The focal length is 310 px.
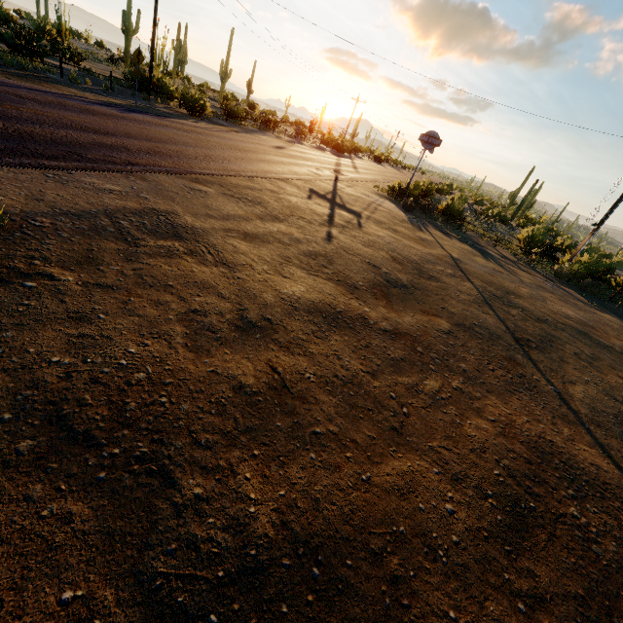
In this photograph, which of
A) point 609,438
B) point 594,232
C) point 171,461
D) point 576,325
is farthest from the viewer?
point 594,232

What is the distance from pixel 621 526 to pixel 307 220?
8.88m

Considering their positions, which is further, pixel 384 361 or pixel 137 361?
pixel 384 361

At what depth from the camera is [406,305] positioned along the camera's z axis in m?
7.34

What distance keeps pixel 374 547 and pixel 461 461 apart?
1791 mm

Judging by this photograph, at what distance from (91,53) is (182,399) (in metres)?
49.0

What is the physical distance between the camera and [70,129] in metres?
8.41

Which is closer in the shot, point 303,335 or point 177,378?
point 177,378

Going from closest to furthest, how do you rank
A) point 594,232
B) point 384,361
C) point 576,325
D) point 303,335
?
point 303,335
point 384,361
point 576,325
point 594,232

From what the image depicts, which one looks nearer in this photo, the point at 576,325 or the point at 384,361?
the point at 384,361

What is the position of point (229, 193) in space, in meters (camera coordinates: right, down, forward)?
(-2.38, -3.43, 9.02)

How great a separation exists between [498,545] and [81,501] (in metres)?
3.70

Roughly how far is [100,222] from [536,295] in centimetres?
1488

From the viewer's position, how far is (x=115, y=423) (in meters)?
2.57

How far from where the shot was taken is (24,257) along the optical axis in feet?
12.2

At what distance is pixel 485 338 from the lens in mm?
7367

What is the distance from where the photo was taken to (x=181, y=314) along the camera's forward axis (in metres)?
3.93

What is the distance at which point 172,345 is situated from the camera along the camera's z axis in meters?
3.46

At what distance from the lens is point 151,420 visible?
8.85ft

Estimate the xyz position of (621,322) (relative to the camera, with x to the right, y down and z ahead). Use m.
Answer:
(14.91, 0.54, 14.98)

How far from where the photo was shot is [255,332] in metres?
4.23

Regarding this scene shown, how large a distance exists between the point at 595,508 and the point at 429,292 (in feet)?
18.0

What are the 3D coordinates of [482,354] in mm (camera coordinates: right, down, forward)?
(3627, 920, 6613)
